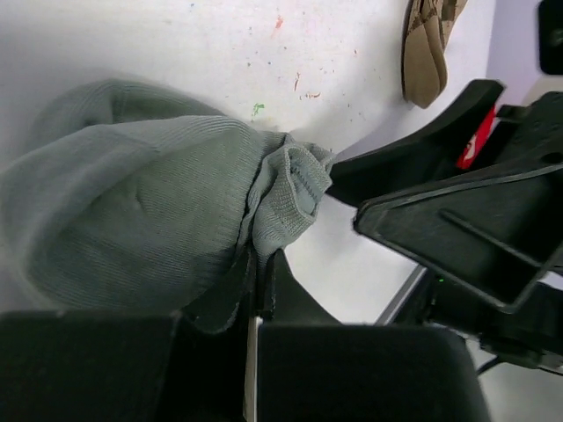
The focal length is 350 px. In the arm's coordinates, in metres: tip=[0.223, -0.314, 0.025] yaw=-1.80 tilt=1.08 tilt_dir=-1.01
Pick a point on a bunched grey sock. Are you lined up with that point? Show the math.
Bunched grey sock: pixel (132, 210)
Where the gripper would land if lowered vertically: (240, 247)
Error right in the image ≈ -0.055 m
Error up in the image ≈ 0.026 m
Image right, in the arm's axes = (cos(yaw), sin(yaw)) = (cos(-1.80), sin(-1.80)) = (-0.227, -0.974)
Image up, in the arm's axes = (-sin(yaw), cos(yaw)) = (0.974, -0.227)
Move = error right × image right + error up × image up = -0.055 × (-0.227, -0.974) + 0.026 × (0.974, -0.227) = (0.038, 0.048) m
Goal = tip + move = (0.223, -0.314) + (0.038, 0.048) = (0.261, -0.266) m
Distance to move = √(0.038² + 0.048²) = 0.061 m
Lined up (within 0.02 m)? 0.061 ≥ 0.02, so no
